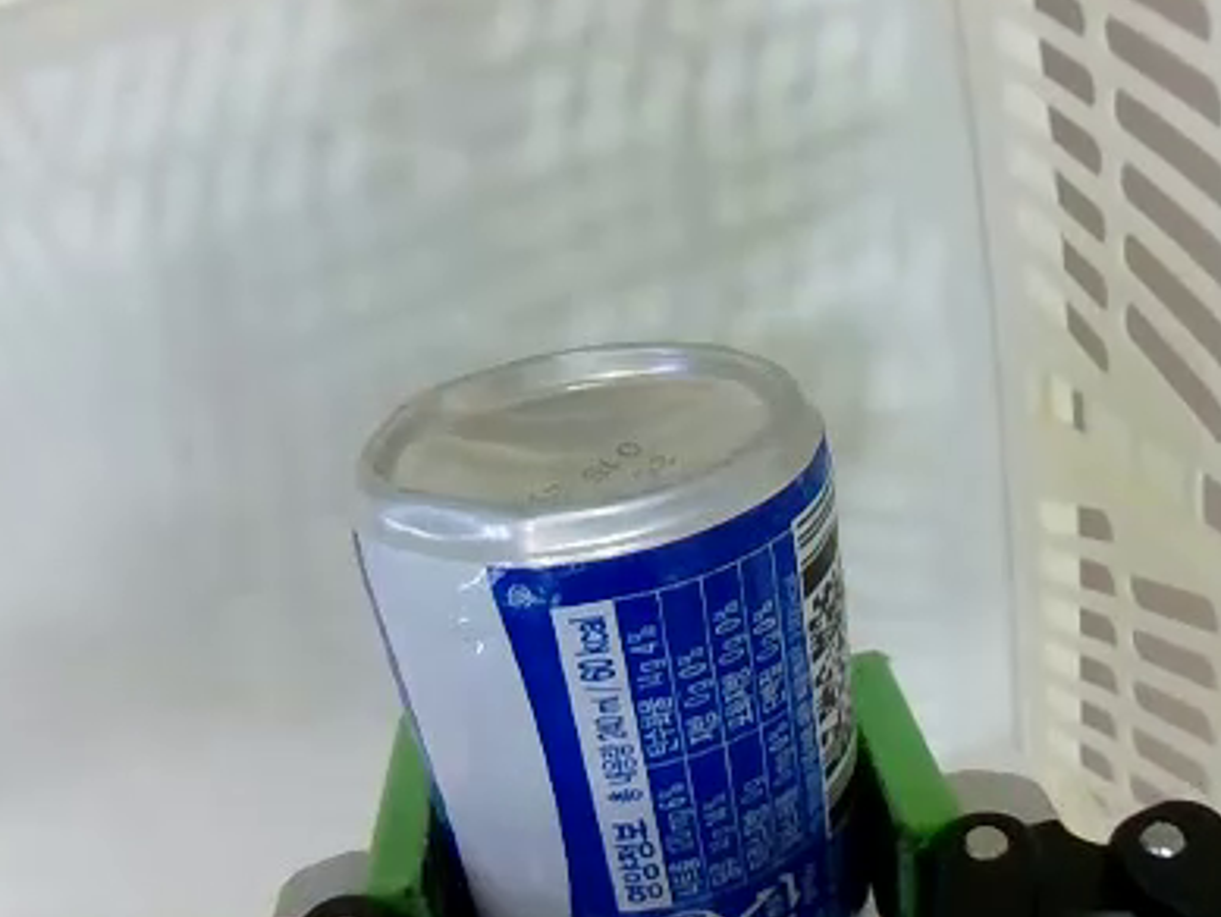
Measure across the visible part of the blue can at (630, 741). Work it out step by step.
Actual size ≈ 4.5 cm
Edges: (423, 761), (851, 721)
Apparent size = √((851 − 423)² + (761 − 721)²) = 430 px
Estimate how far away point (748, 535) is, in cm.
10.2
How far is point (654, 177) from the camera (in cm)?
20.9
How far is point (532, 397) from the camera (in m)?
0.125
